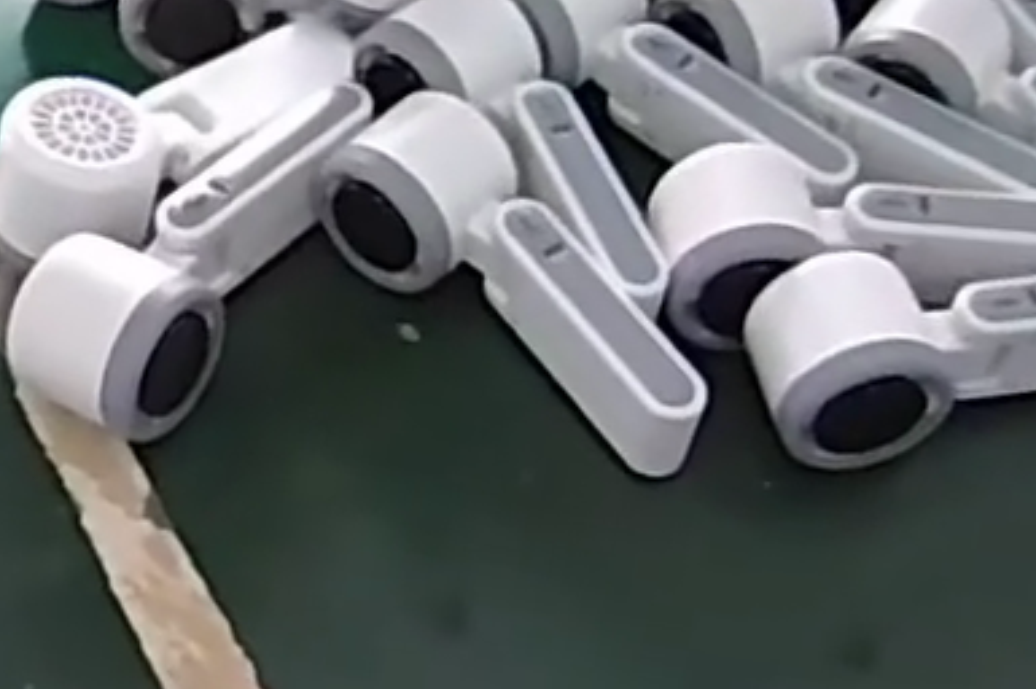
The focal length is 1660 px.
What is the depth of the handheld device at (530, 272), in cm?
58.3
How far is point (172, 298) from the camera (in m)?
0.56
